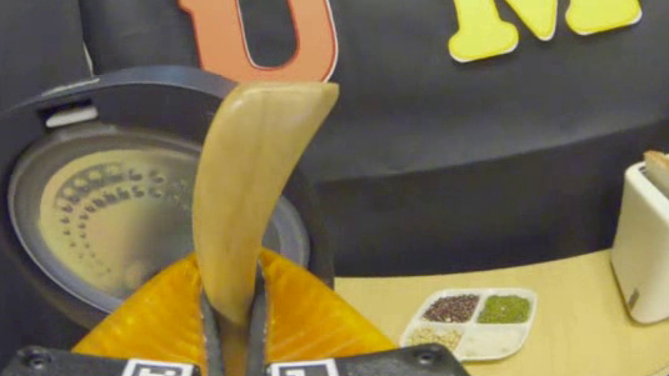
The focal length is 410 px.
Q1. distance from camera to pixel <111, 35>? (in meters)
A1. Approx. 0.689 m

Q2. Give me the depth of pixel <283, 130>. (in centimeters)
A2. Approx. 9.4 cm

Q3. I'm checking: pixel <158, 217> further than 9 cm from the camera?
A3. Yes

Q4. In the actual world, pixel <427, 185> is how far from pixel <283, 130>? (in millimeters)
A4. Approx. 612 mm

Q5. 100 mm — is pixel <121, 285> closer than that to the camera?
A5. No

